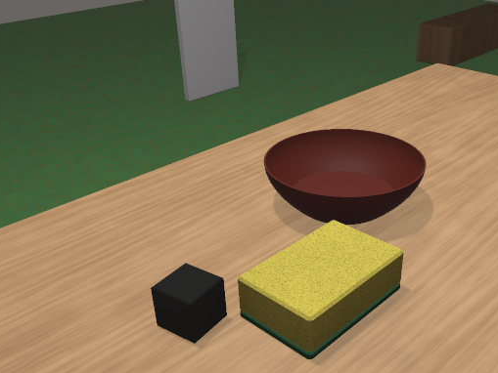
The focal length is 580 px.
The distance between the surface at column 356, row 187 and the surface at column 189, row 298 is 26.0 cm.
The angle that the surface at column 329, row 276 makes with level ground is 0 degrees.
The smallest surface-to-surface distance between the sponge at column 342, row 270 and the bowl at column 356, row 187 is 2.2 cm.
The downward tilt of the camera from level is 27 degrees.
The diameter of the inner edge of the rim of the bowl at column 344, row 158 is 15.5 cm.
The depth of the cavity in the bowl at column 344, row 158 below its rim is 4.0 cm.
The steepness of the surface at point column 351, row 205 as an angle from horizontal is 70 degrees.
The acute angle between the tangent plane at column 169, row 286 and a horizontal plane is 0 degrees.
